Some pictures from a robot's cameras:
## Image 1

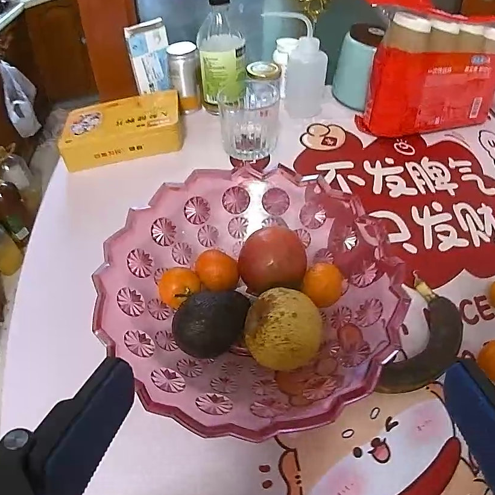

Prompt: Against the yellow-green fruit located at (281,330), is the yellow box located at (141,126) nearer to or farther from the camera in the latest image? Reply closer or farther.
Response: farther

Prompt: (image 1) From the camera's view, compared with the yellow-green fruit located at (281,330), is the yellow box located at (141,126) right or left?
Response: left

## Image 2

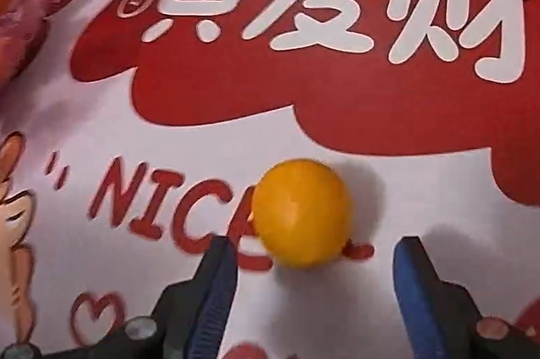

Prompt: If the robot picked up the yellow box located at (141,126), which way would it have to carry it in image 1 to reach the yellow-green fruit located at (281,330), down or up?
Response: down

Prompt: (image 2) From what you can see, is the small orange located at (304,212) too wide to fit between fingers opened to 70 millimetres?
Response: Nope

